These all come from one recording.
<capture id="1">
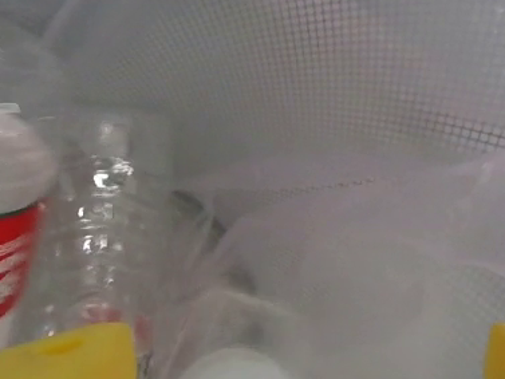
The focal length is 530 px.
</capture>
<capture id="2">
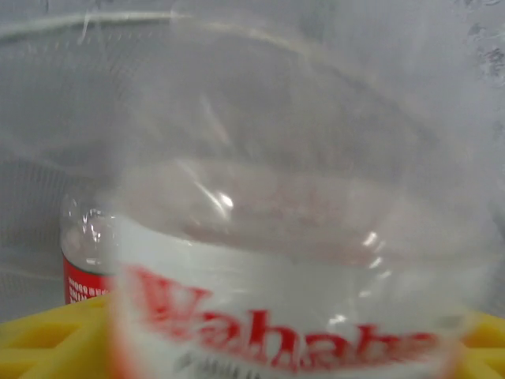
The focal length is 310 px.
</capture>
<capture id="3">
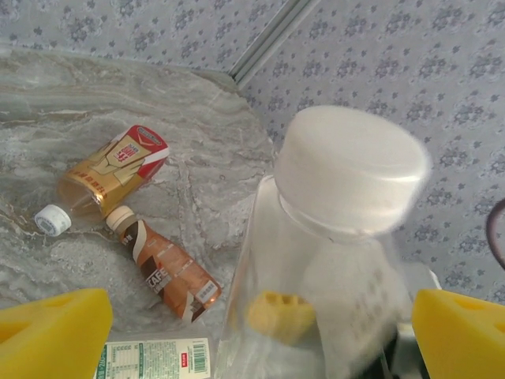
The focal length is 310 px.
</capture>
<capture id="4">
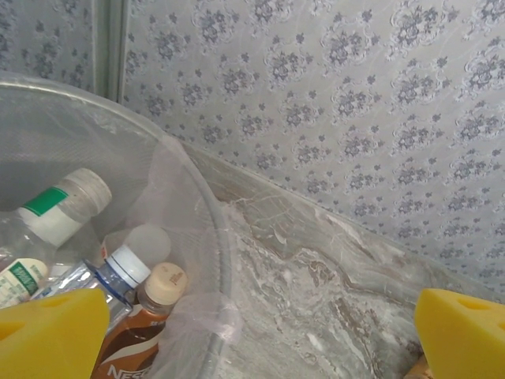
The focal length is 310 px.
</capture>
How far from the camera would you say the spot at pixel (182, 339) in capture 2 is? 4.4 centimeters
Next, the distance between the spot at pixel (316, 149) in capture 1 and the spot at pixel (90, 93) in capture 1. 9.9 centimeters
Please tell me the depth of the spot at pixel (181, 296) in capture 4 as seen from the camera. 24.8 centimeters
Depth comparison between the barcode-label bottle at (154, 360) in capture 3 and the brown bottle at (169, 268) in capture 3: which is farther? The brown bottle
